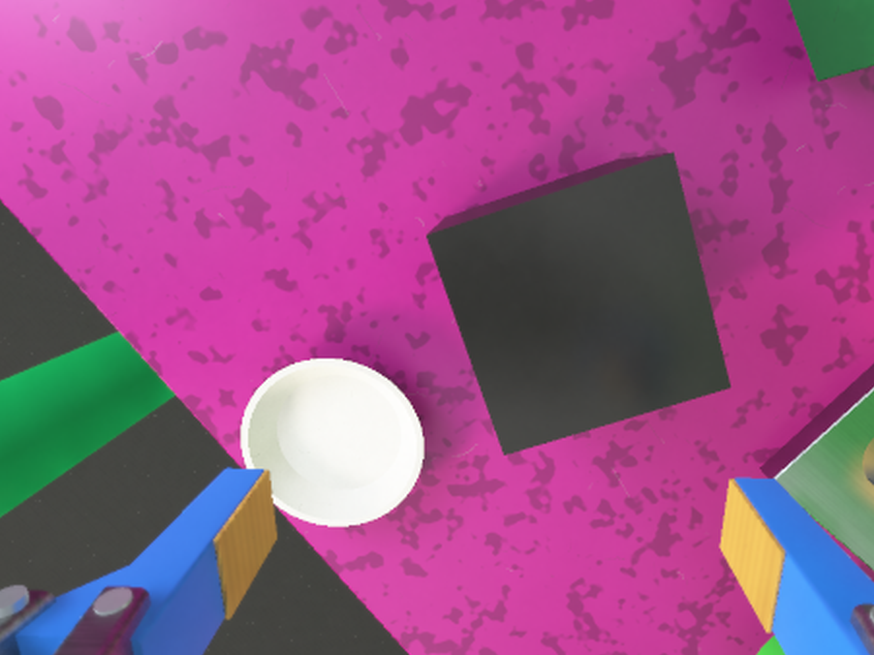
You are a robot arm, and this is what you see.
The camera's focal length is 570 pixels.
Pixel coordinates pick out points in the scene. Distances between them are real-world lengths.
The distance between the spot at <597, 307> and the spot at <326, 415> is 0.123 m.
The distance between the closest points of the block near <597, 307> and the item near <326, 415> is 0.032 m.
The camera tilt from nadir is 16 deg.
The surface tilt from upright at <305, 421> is 90 deg.
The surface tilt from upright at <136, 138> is 90 deg.
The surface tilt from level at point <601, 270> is 0 deg.
